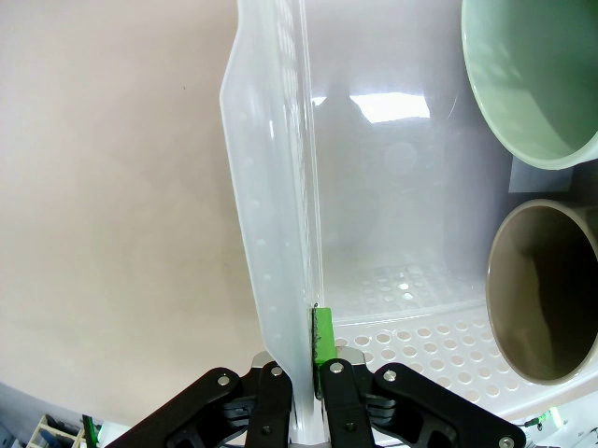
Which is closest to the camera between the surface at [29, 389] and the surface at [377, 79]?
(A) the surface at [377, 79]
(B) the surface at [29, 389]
A
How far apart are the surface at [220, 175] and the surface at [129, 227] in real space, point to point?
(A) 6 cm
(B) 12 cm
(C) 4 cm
A
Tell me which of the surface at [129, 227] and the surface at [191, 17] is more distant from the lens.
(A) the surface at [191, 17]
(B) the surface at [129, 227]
B
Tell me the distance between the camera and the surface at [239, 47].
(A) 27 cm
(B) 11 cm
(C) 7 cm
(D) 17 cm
C
